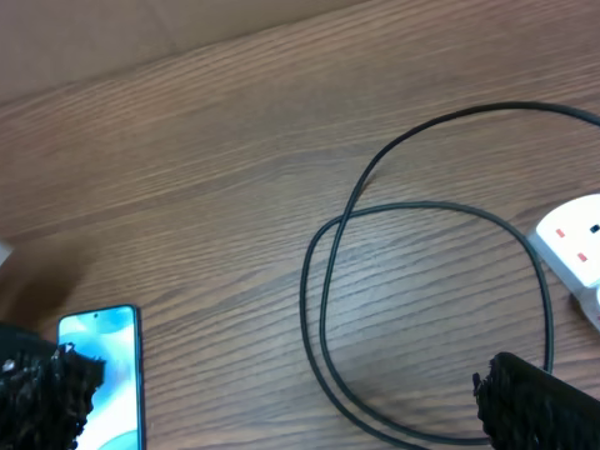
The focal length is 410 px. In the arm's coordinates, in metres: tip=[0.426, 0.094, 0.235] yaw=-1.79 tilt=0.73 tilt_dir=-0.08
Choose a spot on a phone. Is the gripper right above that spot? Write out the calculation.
Phone: at (100, 330)
Where the gripper would land: (331, 355)
Gap right in the image: about -0.200 m
Gap up in the image: about 0.018 m
Image right, in the arm's axes = (cos(yaw), sin(yaw)) = (cos(-1.79), sin(-1.79)) = (-0.217, -0.976)
Image up, in the arm's axes = (-sin(yaw), cos(yaw)) = (0.976, -0.217)
Move = gap right * image right + gap up * image up = -0.200 * (-0.217, -0.976) + 0.018 * (0.976, -0.217) = (0.061, 0.191) m
Goal = tip + move = (0.426, 0.094) + (0.061, 0.191) = (0.487, 0.285) m
Distance to move = sqrt(0.061^2 + 0.191^2) = 0.201 m
Lined up (within 0.02 m)? 0.201 >= 0.02, so no
